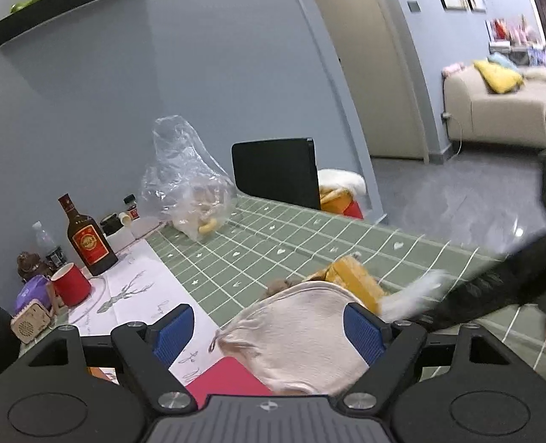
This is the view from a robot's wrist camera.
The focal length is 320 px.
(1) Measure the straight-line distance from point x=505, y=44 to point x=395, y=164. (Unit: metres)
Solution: 2.46 m
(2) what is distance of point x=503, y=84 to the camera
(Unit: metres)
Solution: 1.94 m
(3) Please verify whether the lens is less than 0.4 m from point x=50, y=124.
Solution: No
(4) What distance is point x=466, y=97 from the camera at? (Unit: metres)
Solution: 1.95 m
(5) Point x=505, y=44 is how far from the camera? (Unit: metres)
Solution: 2.59 m
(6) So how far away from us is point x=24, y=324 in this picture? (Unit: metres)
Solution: 0.59 m
